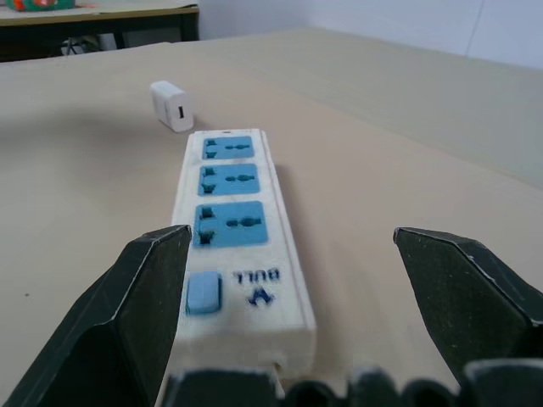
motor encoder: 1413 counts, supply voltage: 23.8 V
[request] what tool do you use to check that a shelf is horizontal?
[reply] A spirit level
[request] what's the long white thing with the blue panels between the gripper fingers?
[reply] It's a power strip with a blue switch and several sockets.
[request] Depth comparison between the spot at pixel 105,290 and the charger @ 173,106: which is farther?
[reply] The charger @ 173,106.
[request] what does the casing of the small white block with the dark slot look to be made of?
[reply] It looks like it's made of plastic.
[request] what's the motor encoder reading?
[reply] The motor encoder reads 1413 counts.
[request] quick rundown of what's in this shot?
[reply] Two black gripper fingers reach toward a white power strip with blue socket panels on a beige table, with a small white USB charger behind it.
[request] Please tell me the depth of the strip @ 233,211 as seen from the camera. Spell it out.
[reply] Seventeen centimetres.
